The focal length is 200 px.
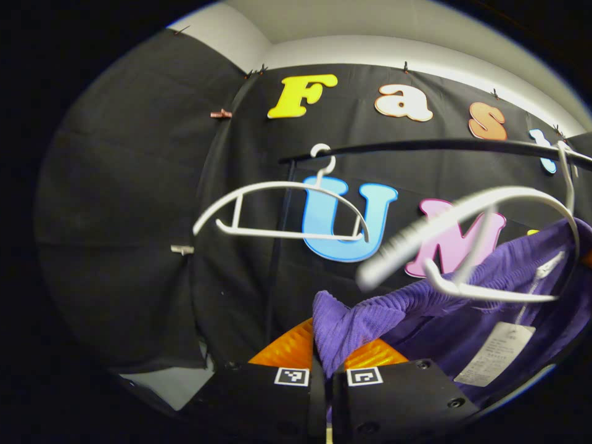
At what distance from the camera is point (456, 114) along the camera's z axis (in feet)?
1.60

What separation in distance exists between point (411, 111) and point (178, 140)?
3.218ft

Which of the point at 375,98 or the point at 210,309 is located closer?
the point at 375,98

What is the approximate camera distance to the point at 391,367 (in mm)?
56

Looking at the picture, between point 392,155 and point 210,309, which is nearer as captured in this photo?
point 392,155

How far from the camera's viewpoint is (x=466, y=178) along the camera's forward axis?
494 mm

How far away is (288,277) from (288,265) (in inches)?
2.03

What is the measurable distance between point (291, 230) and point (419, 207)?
45.9 centimetres

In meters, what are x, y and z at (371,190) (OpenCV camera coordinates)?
(0.247, -0.122, 0.611)

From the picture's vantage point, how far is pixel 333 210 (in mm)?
658

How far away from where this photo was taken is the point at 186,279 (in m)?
0.83

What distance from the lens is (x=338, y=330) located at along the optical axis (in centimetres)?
9.5

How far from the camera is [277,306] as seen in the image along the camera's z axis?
733 millimetres

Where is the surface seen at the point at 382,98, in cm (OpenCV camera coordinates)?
(32.5, -58.4, 60.6)

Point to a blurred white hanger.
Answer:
(487,203)

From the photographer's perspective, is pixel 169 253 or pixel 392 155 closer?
pixel 392 155

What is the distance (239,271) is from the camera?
0.82m

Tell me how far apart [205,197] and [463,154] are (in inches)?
43.65

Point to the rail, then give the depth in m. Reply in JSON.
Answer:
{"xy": [456, 147], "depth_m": 0.151}

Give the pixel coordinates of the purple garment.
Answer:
(447,335)
